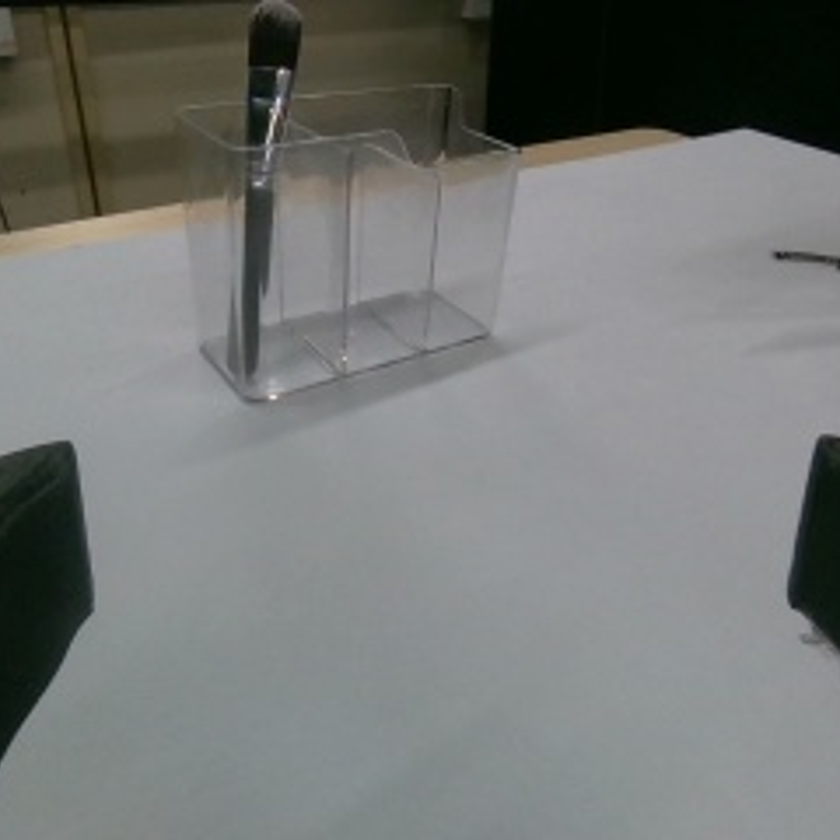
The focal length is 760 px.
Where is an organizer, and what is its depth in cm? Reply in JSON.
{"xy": [344, 222], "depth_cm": 27.6}
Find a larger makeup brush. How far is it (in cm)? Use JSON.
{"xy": [264, 82], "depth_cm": 28.7}
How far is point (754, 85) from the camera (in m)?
1.203
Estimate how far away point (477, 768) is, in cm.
18.0
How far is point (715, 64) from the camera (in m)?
1.255
